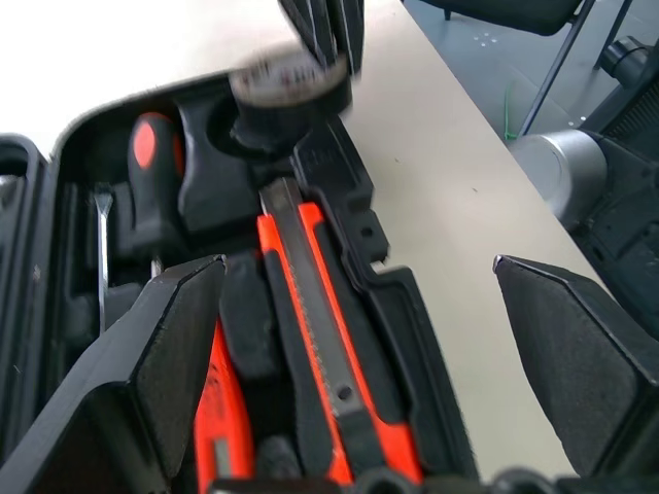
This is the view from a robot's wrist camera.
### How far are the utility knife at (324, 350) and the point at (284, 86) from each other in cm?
11.5 cm

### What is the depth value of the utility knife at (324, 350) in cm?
13.7 cm

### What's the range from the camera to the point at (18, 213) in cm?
18.4 cm

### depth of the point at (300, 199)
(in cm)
17.6 cm

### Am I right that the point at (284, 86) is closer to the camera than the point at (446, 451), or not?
no

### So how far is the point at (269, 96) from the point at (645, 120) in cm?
50.2 cm

